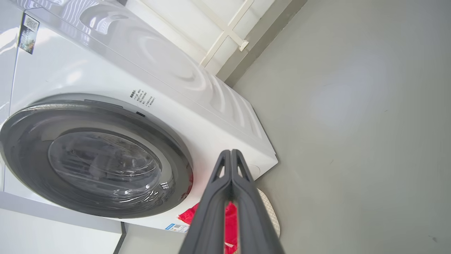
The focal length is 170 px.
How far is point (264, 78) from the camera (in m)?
0.929
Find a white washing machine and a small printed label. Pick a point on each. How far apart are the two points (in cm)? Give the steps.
White washing machine: at (121, 119), depth ≈ 36.3 cm
Small printed label: at (140, 95), depth ≈ 38.2 cm
Gap across the image ≈ 6.1 cm
Depth gap = 38.2 − 36.3 = 1.9 cm
Total distance = √(gap across the image² + depth gap²) = √(6.1² + 1.9²) = 6.4 cm
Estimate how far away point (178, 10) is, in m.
1.049
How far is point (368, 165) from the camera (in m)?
0.390
